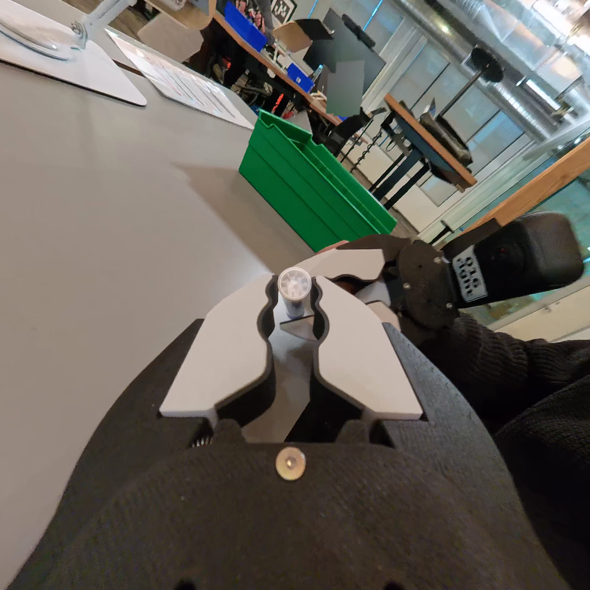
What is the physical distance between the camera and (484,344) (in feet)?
1.01

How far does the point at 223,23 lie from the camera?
5.715 ft

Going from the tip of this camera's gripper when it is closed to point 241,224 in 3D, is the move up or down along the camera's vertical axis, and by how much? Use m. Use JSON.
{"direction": "up", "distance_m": 0.091}

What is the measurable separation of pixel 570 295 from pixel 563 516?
13.085 feet

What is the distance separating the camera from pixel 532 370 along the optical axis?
0.29m

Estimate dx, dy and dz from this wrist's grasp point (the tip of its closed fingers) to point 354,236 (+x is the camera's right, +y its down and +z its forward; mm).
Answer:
(96, -84, 247)

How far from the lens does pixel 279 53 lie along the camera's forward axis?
236.9 centimetres

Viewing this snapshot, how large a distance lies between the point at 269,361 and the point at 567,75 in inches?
220.97

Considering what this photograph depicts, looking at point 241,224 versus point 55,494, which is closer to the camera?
point 55,494

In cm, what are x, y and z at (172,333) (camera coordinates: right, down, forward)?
(-9.6, 3.0, 19.3)

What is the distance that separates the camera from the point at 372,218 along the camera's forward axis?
1.814 ft

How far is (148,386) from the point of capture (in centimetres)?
7.0

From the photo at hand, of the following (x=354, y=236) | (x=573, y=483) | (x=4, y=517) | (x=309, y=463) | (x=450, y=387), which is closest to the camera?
(x=309, y=463)

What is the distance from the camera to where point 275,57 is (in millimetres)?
2197

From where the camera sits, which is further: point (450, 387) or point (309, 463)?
point (450, 387)

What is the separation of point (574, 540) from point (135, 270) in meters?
0.37

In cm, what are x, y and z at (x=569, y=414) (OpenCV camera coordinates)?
(23.6, 10.3, 21.3)

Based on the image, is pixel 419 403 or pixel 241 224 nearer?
pixel 419 403

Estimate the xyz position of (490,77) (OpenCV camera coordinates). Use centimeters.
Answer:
(198.5, -220.3, 251.2)

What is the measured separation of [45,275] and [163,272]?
7.5 cm

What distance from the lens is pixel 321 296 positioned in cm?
10.9

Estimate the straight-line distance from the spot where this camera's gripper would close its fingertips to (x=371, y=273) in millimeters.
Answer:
83

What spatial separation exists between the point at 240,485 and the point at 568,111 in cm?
590.9

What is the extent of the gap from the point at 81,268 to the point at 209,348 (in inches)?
6.56

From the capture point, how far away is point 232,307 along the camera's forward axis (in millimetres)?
101

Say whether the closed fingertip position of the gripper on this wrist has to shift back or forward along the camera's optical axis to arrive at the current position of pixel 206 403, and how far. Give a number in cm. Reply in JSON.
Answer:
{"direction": "back", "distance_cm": 7.9}

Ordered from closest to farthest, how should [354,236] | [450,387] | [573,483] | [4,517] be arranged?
[450,387] → [4,517] → [573,483] → [354,236]
